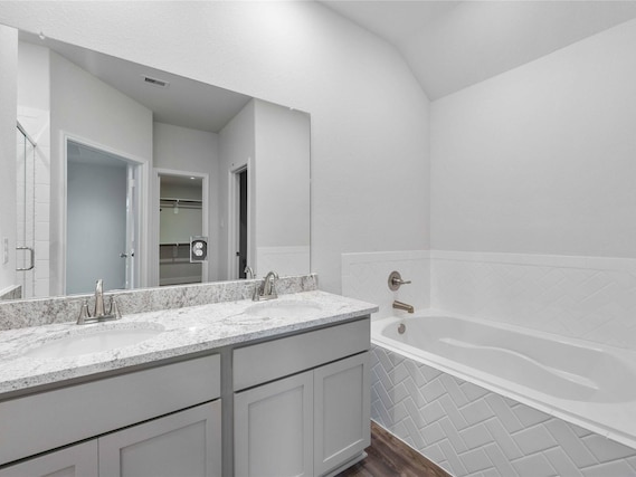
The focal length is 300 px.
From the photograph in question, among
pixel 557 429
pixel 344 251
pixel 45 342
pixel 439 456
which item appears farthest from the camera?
pixel 344 251

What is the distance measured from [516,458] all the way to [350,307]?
94 cm

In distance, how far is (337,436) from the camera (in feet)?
4.68

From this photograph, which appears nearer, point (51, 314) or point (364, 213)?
point (51, 314)

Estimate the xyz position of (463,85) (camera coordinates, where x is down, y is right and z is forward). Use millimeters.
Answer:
(-1245, 1177, 2473)

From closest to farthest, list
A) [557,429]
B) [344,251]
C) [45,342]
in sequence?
[45,342] < [557,429] < [344,251]

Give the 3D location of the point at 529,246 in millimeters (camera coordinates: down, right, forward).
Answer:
(54, 1484, 2150)

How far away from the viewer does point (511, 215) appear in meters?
2.24

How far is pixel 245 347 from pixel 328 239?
3.55ft

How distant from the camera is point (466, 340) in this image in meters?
2.38

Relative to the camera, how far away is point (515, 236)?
222 cm

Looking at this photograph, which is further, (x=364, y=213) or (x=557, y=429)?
(x=364, y=213)

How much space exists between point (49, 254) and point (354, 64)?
7.08 feet

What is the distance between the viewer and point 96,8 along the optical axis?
1294mm

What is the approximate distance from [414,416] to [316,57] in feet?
7.51

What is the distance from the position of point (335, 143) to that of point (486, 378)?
1.64 meters

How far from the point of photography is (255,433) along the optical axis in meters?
1.18

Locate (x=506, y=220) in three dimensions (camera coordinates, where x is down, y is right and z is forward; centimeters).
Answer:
(-13, 140, 227)

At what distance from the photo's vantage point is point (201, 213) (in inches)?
63.6

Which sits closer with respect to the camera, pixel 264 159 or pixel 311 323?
pixel 311 323

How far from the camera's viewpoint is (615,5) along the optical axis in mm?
1704

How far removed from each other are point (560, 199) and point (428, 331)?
1.31 m

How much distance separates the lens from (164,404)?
961 mm
